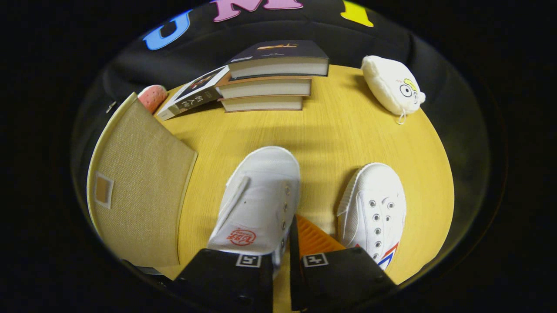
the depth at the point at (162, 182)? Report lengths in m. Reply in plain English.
Somewhere near 0.152 metres.
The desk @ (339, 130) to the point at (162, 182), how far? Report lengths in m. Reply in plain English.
Best guess: 0.300 metres.
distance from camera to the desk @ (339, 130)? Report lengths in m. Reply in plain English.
Its depth is about 0.229 metres.
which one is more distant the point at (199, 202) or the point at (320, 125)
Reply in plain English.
The point at (320, 125) is the more distant one.
